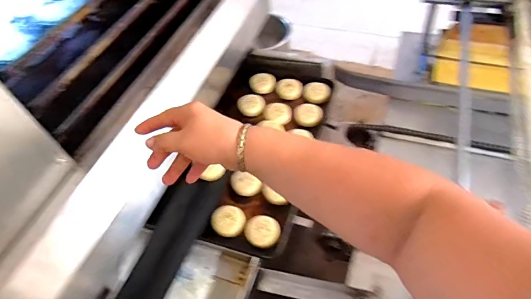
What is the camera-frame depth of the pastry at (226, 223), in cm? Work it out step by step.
Opposite edges: (210, 220), (246, 220)
Real size across the view ≈ 8.7 cm
Size in the image = 246 - 210 = 36 px
Focal length ≈ 360 px
Depth = focal length · real size / size in the image = 360 · 8.7 / 36 = 87.0 cm
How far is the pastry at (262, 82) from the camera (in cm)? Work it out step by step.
Opposite edges: (248, 82), (276, 82)
Real size across the view ≈ 9.0 cm
Size in the image = 276 - 248 = 28 px
Depth = focal length · real size / size in the image = 360 · 9.0 / 28 = 115.7 cm
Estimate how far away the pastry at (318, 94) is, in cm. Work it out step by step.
Opposite edges: (302, 93), (331, 92)
Real size across the view ≈ 9.1 cm
Size in the image = √((331 - 302)² + (93 - 92)²) = 29 px
Depth = focal length · real size / size in the image = 360 · 9.1 / 29 = 113.0 cm
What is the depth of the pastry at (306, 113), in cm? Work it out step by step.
Opposite edges: (293, 115), (323, 115)
Real size across the view ≈ 9.1 cm
Size in the image = 323 - 293 = 30 px
Depth = focal length · real size / size in the image = 360 · 9.1 / 30 = 109.2 cm
